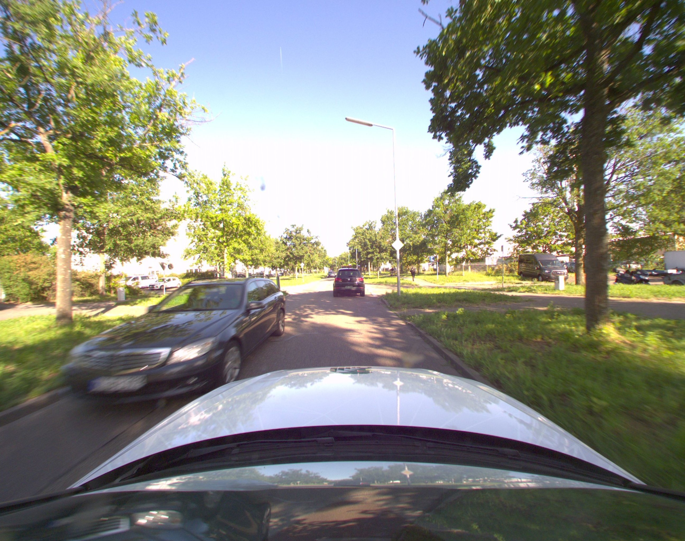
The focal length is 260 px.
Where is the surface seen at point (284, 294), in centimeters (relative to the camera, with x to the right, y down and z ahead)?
(-164, 67, 669)

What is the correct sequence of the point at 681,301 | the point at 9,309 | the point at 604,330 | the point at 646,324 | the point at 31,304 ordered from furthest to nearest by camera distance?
the point at 31,304
the point at 9,309
the point at 681,301
the point at 646,324
the point at 604,330

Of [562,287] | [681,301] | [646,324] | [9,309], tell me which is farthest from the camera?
[9,309]

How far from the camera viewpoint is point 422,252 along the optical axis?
42.3 metres

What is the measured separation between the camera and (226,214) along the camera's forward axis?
46.0 feet

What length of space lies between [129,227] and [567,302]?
2398 centimetres

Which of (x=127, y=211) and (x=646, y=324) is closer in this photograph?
(x=646, y=324)

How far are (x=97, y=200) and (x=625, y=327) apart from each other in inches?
541

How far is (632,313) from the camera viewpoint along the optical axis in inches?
240

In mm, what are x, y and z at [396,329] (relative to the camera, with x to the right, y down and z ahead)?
(1254, 1537, 6568)

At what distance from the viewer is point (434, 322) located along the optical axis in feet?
20.1

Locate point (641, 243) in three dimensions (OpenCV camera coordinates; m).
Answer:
(34.19, -2.95, 29.80)

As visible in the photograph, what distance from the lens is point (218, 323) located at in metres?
3.67

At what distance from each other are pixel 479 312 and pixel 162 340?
6829 mm

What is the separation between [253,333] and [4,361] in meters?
4.15

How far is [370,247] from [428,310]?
2597cm

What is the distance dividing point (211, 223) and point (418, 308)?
12.6 meters

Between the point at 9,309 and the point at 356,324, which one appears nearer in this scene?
the point at 356,324

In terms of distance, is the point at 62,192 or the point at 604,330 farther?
the point at 62,192

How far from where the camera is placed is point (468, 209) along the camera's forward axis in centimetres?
2796

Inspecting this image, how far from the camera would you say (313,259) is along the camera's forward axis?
53.0m

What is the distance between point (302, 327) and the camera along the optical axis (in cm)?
705

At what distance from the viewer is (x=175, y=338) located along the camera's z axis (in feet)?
11.6
